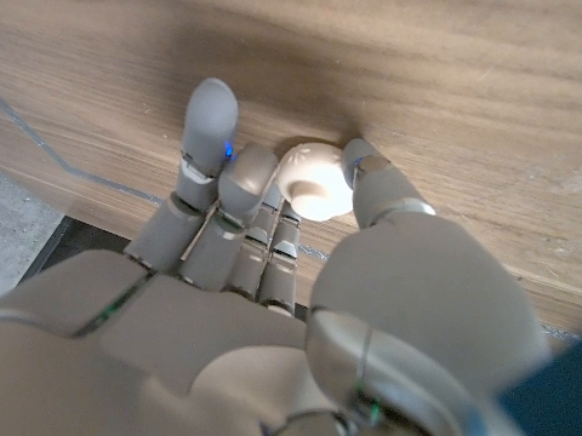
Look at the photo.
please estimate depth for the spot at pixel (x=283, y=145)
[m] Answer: 0.128 m
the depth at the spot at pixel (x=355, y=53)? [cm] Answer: 9.0 cm
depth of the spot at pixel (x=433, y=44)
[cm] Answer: 8.3 cm
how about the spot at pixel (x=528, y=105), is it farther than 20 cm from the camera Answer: Nope
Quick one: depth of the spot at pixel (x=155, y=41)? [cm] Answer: 10.5 cm
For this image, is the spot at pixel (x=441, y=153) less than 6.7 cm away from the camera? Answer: Nope
